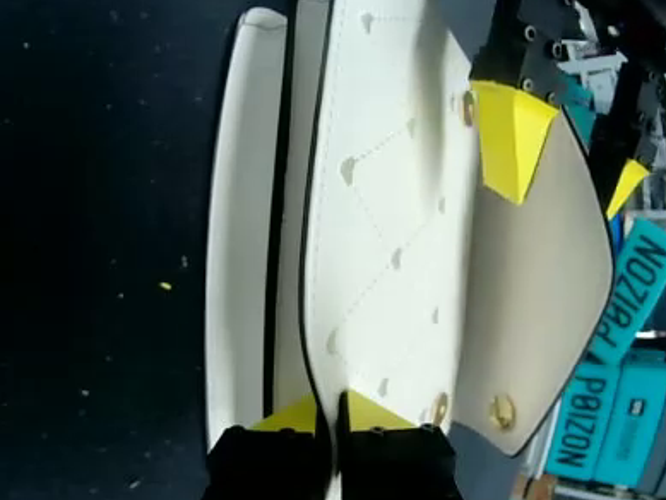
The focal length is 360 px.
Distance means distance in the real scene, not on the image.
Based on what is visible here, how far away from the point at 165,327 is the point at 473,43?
1.129ft

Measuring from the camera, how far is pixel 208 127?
0.393ft

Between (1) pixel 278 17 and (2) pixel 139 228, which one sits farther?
(1) pixel 278 17

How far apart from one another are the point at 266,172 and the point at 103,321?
80 mm

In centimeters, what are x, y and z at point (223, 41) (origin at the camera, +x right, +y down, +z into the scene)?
(-4.3, -8.2, 12.1)

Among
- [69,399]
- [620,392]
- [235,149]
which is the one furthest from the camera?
[620,392]

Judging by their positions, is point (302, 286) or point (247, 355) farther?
point (247, 355)

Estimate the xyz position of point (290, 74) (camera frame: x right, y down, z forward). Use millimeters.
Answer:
(-18, -74, 139)

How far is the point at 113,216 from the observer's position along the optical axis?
0.321ft

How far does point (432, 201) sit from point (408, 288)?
0.038 m

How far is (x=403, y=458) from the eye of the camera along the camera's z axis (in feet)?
0.228

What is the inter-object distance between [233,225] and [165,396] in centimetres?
6.6

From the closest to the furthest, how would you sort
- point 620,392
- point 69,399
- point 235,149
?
point 69,399, point 235,149, point 620,392

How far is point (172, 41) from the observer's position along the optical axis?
0.349ft

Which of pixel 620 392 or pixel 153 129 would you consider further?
pixel 620 392

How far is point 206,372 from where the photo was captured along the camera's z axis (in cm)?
12.0

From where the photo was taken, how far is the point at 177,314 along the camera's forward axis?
0.373 ft

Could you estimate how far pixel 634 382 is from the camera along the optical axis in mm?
630

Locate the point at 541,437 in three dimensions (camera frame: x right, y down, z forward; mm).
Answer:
(563, 503, 765)

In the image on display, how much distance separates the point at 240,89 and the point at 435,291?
118 mm

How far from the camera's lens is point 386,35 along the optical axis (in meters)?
0.111

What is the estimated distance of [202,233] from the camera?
4.74 inches
